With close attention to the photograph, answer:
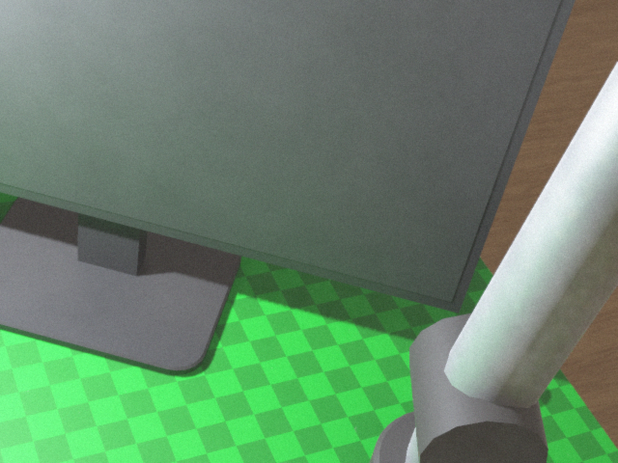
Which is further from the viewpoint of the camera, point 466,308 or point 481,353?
point 466,308

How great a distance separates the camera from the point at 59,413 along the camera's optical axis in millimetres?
861

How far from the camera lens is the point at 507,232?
81.45 inches

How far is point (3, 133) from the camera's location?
876 mm

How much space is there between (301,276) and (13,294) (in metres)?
0.261

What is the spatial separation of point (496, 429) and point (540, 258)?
5.33 inches

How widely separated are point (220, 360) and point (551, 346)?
0.330 meters

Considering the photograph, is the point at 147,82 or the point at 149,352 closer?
the point at 147,82

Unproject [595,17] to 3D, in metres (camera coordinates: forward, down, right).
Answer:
(2.725, -0.536, 0.717)

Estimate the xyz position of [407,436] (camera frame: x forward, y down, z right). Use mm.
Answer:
(855, 161, 78)

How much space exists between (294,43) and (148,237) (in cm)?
31.0

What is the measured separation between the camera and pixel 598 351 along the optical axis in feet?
6.160

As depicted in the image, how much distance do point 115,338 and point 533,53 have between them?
41.8 centimetres

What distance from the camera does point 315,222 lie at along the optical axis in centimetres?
86.9

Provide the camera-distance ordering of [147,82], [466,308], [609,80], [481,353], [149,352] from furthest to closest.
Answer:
[466,308] → [149,352] → [147,82] → [481,353] → [609,80]

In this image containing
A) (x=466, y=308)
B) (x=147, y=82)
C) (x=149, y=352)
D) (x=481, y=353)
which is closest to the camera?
(x=481, y=353)

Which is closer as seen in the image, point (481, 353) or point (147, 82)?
point (481, 353)

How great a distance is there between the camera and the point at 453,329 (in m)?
0.785

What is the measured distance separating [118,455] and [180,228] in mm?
192

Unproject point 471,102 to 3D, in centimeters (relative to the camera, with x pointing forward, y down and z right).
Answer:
(76.6, -9.1, 11.5)

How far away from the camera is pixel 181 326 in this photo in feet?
3.062

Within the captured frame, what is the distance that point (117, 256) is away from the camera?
0.956 meters

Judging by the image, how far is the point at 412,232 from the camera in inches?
33.66
